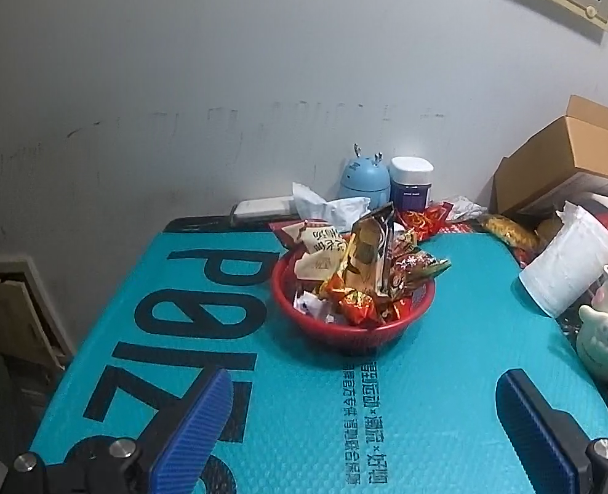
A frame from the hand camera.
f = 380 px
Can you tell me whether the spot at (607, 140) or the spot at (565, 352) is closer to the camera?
spot at (565, 352)
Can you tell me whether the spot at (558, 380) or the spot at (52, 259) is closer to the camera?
spot at (558, 380)
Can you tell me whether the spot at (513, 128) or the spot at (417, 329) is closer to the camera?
spot at (417, 329)
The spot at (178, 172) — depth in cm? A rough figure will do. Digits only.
67
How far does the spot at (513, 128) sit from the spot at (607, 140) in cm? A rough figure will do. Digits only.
20
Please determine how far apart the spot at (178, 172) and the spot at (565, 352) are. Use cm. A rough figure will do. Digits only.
67
